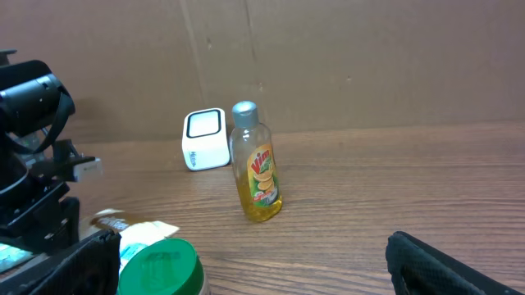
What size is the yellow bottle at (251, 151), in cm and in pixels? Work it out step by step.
True size ~ 16.6 cm
Edges: (242, 101), (264, 221)
Size in the image = sqrt((264 - 242)**2 + (221 - 101)**2) = 122 px
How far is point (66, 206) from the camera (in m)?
0.299
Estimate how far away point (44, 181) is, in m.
0.300
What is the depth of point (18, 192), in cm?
26.8
